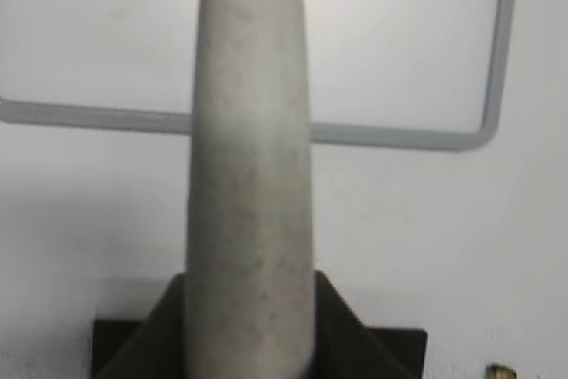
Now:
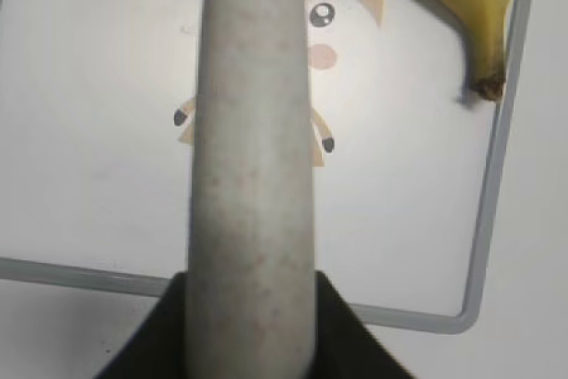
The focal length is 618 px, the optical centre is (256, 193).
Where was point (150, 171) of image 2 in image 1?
[167, 6]
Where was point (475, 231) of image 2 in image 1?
[489, 45]
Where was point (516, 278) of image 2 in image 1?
[530, 90]
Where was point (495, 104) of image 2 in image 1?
out of view
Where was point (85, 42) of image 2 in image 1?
out of view
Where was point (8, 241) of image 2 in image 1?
[39, 87]
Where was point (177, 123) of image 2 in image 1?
out of view
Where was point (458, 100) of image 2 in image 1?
out of view
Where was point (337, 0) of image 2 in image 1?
out of view
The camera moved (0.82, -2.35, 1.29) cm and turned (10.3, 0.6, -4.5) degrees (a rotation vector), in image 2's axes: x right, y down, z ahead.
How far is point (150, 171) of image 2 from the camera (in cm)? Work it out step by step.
Match in image 1: (167, 6)
Lens distortion: small
Without the rotation = (167, 6) rotated by (-10.3, -0.6, 4.5) degrees = (174, 116)
Parallax in y = 116 - 171 = -55 px
Pixels from centre = 116 - 193 = -77 px
Depth = (focal length × move down - pixels from centre × move ahead) / parallax = (618 × (-2.35) - (-77) × 1.29) / (-55) = (-1452.3 - (-99.33)) / (-55) = -1352.97 / (-55) = 24.6 cm
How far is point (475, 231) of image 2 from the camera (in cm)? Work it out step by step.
Match in image 1: (489, 45)
Lens distortion: small
Without the rotation = (489, 45) rotated by (-10.3, -0.6, 4.5) degrees = (483, 177)
Parallax in y = 177 - 231 = -54 px
Pixels from centre = 177 - 193 = -16 px
Depth = (focal length × move down - pixels from centre × move ahead) / parallax = (618 × (-2.35) - (-16) × 1.29) / (-54) = (-1452.3 - (-20.64)) / (-54) = -1431.66 / (-54) = 26.5 cm
